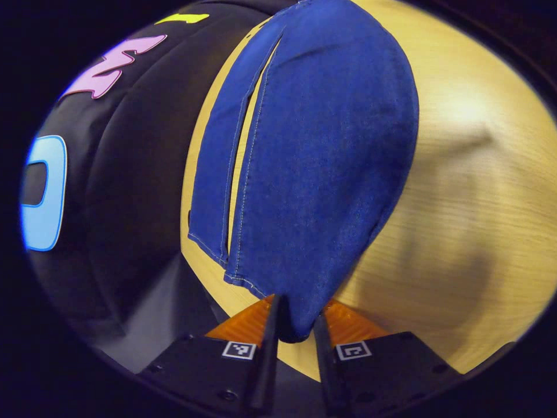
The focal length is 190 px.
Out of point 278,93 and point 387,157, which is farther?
point 278,93

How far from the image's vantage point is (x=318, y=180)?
134 mm

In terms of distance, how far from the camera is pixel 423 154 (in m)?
0.080

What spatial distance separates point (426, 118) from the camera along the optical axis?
0.245ft

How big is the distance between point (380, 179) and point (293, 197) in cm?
7.4

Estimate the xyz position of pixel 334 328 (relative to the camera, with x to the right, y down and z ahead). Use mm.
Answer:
(30, 78, 82)

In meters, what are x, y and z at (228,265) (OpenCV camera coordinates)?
(-0.066, 0.082, 0.223)

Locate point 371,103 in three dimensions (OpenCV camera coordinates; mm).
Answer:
(61, -84, 97)

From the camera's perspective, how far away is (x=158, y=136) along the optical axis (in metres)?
0.465

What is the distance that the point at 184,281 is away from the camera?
568mm

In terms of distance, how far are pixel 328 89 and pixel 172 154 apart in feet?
1.882

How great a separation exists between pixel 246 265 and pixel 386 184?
17.2 cm

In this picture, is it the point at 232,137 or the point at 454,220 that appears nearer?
the point at 454,220

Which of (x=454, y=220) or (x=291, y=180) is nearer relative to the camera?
(x=454, y=220)

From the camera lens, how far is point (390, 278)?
0.310ft

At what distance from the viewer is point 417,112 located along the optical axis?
0.254ft

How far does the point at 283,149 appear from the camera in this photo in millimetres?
168

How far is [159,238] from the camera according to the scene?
0.535m

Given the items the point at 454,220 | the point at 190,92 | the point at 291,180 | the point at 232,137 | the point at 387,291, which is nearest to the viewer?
the point at 454,220

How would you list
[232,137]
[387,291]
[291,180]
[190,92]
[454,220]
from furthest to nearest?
[190,92], [232,137], [291,180], [387,291], [454,220]

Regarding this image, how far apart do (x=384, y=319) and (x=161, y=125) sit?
712 millimetres

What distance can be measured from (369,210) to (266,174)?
0.378ft

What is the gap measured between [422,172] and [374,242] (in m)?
0.058
